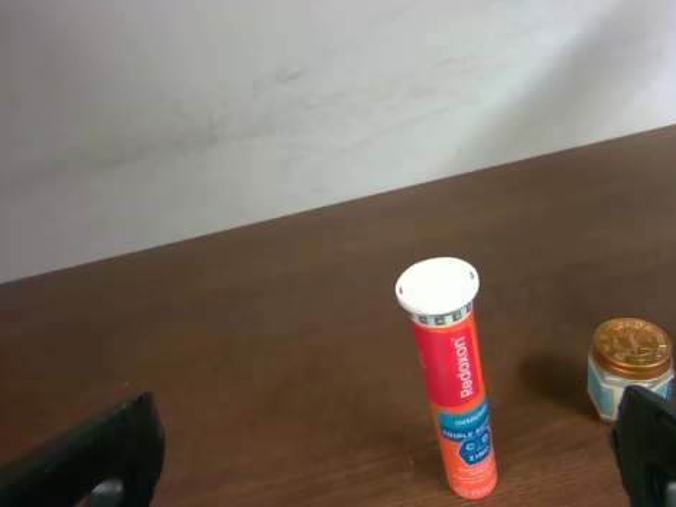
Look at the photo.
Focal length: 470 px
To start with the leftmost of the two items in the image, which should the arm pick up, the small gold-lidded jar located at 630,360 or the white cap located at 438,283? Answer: The white cap.
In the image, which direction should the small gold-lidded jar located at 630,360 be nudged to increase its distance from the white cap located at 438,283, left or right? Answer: Right.
